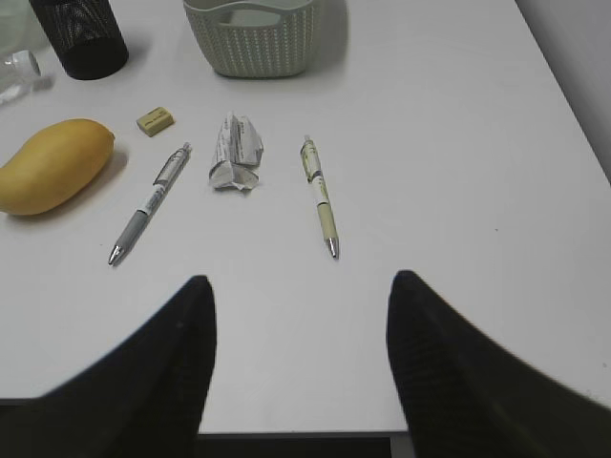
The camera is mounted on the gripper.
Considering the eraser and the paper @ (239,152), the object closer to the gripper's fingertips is the paper.
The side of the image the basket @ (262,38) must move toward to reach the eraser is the left.
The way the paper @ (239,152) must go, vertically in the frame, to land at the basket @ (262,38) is up.
